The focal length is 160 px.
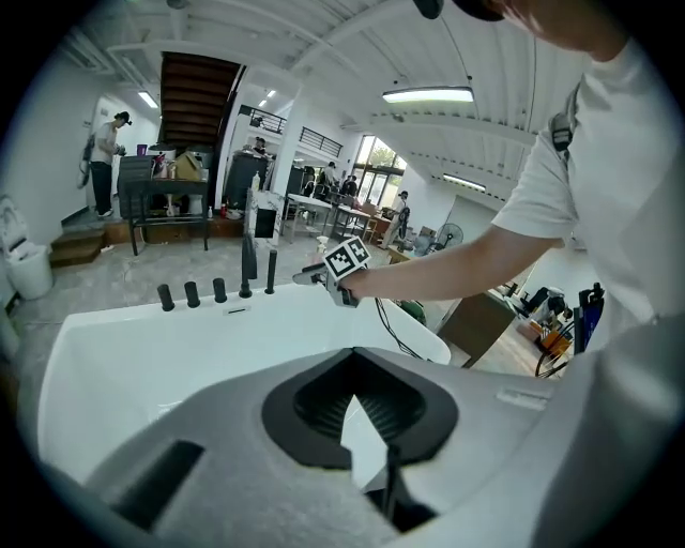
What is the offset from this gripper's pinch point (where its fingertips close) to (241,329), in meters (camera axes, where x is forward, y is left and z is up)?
(0.484, 0.450, -0.188)

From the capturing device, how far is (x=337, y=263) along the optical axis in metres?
0.349

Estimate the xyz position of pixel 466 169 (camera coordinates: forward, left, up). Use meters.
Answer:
(3.216, -3.111, 2.664)

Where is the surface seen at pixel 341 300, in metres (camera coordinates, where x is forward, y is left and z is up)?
(0.399, 0.010, -0.070)

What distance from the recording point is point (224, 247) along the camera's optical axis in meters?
1.938

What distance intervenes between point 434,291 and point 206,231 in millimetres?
2413

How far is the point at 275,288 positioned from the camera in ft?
2.310

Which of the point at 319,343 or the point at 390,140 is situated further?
the point at 390,140

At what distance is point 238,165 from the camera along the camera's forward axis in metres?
1.969

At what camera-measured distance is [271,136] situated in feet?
19.388

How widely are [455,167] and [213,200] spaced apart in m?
5.460

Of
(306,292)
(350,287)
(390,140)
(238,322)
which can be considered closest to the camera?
(350,287)

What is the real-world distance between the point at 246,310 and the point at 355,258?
53.1 centimetres

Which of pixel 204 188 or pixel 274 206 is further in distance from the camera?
pixel 274 206

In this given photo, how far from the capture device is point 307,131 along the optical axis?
641.6cm

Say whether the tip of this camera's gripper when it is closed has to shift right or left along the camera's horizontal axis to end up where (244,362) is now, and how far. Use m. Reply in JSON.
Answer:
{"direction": "left", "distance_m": 0.490}

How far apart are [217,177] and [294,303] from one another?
258.3 cm

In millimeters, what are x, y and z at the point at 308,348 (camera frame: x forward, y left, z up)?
(905, 223, -458)

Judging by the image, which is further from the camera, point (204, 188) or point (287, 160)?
point (287, 160)

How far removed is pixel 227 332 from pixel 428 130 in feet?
13.851

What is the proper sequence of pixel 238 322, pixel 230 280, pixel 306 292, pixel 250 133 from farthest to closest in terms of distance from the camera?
pixel 250 133 > pixel 230 280 > pixel 306 292 > pixel 238 322

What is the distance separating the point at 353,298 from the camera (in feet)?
1.328

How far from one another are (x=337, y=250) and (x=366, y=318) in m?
0.703

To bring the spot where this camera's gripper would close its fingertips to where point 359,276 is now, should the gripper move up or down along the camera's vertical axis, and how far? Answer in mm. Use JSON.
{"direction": "up", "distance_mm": 43}

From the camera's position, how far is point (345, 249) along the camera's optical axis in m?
0.337

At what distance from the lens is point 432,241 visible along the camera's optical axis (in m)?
5.251

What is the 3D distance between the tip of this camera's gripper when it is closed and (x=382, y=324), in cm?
83.7
